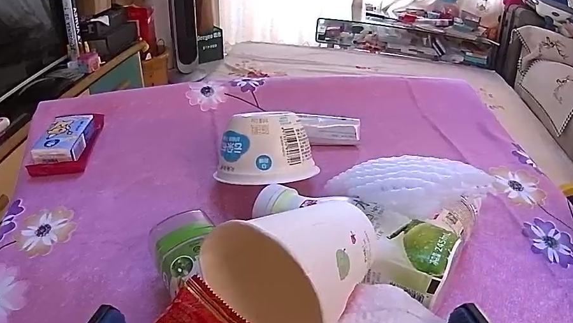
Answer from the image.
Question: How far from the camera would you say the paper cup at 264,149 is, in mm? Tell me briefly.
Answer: The range from the camera to the paper cup at 264,149 is 307 mm.

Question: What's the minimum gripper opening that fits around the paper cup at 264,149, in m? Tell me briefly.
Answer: The span of the paper cup at 264,149 from edge to edge is 0.076 m.

